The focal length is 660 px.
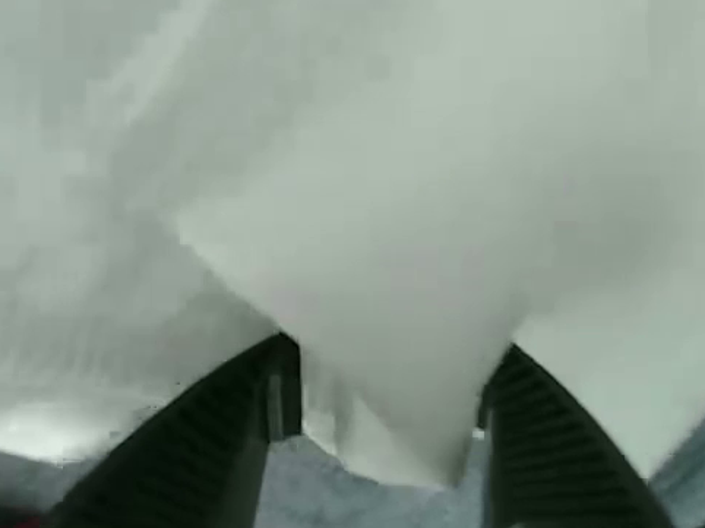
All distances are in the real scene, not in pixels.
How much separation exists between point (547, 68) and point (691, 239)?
5.7cm

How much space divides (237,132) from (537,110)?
0.169 feet

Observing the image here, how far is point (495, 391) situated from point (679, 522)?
0.154 m

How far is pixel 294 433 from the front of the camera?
0.124 m

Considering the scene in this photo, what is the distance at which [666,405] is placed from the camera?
16.8cm

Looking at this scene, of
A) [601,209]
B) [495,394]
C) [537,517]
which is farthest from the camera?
[601,209]

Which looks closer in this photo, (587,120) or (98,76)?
(98,76)

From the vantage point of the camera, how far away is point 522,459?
0.094 metres

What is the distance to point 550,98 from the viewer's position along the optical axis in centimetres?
11.3

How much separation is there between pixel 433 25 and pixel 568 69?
0.025 metres

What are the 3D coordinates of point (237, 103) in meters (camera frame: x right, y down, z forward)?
(-0.018, -0.025, 0.103)

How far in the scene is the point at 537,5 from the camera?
102mm

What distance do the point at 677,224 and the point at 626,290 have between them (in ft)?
0.059

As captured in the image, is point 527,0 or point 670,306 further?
point 670,306

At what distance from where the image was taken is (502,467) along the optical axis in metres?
0.093

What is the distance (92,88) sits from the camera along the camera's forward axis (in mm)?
96

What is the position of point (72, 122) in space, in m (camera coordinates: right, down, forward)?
(-0.042, -0.021, 0.099)

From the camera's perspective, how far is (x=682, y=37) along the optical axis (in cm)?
11.0

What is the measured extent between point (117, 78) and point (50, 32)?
0.011 meters

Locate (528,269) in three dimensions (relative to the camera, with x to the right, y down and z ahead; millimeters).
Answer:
(36, 1, 134)

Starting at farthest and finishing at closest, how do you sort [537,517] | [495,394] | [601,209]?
[601,209] → [495,394] → [537,517]

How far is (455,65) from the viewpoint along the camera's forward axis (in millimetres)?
107

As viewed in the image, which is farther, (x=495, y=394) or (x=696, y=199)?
(x=696, y=199)
